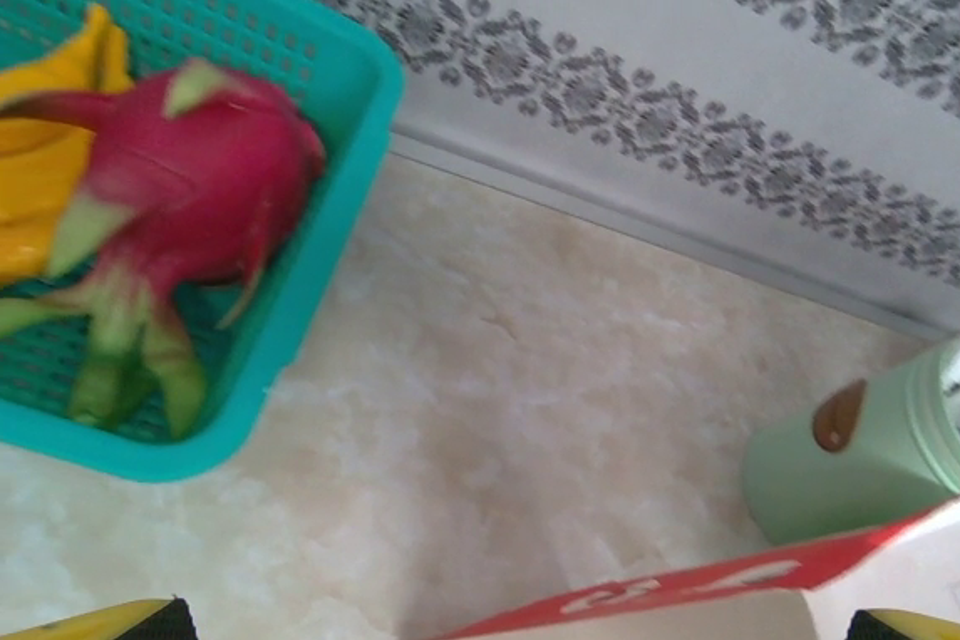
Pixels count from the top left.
Operator: Suppose another picture is butted against this photo's right edge. Is the teal basket at 285,39 nearer that shared border than the opposite edge?
Robot: no
Operator: If this photo were rotated 360 degrees, which side would the dragon fruit at 208,161 be on, right or left?
Robot: left
Operator: Trimming one side off the image so that the teal basket at 285,39 stays in, which side goes, the right or left?
Robot: right
